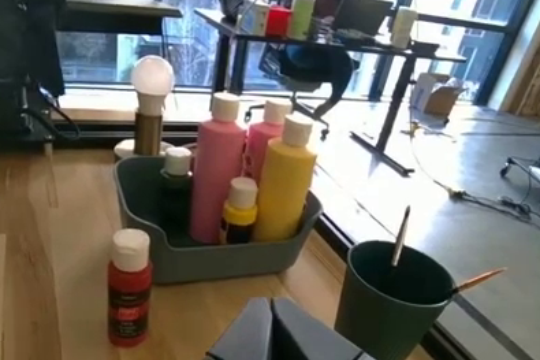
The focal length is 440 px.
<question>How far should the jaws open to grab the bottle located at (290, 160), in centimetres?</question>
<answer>4.8 cm</answer>
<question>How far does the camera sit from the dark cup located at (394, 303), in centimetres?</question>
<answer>30.8 cm</answer>
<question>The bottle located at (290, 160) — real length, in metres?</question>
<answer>0.127 m</answer>
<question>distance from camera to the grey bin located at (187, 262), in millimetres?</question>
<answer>425 mm</answer>
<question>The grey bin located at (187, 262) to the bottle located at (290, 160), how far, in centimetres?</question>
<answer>13.6 cm</answer>
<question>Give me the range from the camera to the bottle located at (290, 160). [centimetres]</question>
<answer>41.6 cm</answer>
